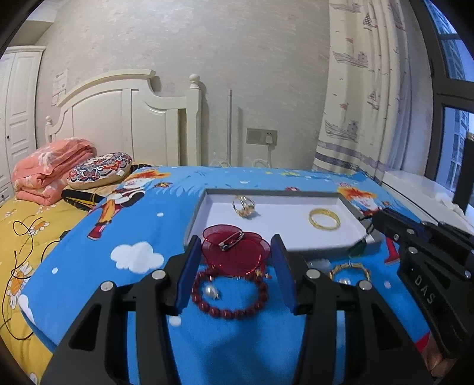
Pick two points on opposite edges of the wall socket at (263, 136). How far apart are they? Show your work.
Physical span ≈ 18.0 cm
Opposite edges: (246, 135), (277, 138)
Apparent span = √((277 − 246)² + (138 − 135)²) = 31 px
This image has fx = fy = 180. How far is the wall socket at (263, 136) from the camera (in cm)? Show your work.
Depth = focal length × physical span ÷ apparent span = 180 × 18.0 ÷ 31 = 104.5 cm
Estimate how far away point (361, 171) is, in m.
0.608
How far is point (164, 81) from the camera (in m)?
0.877
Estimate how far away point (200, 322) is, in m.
0.146
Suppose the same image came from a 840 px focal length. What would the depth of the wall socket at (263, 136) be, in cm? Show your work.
Depth = focal length × physical span ÷ apparent span = 840 × 18.0 ÷ 31 = 487.7 cm
